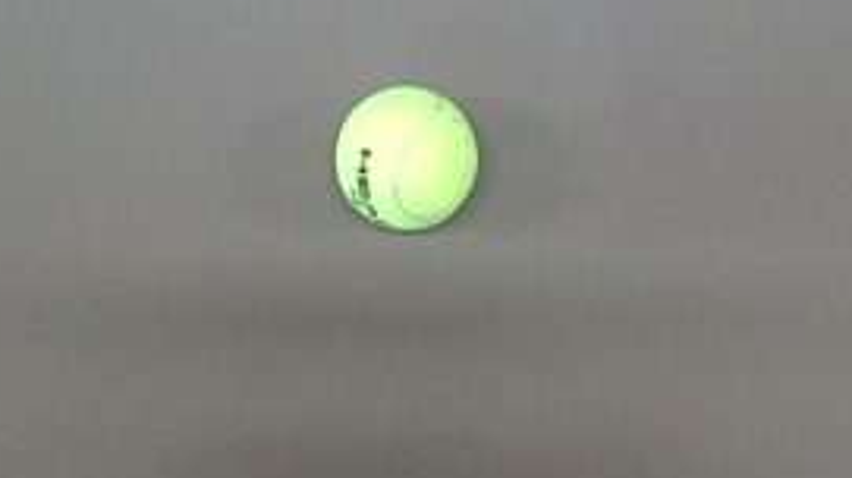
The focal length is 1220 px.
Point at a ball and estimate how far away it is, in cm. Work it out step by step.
Position in the image: (407, 161)
Edge pixels: (334, 158), (479, 158)
Size in pixels = 479 − 334 = 145 px
Real size ≈ 6.6 cm
Distance from the camera = focal length × real size ÷ size in pixels = 1220 × 6.6 ÷ 145 = 55.5 cm
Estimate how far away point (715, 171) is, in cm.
60.1
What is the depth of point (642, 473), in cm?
63.3
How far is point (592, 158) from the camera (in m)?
0.600
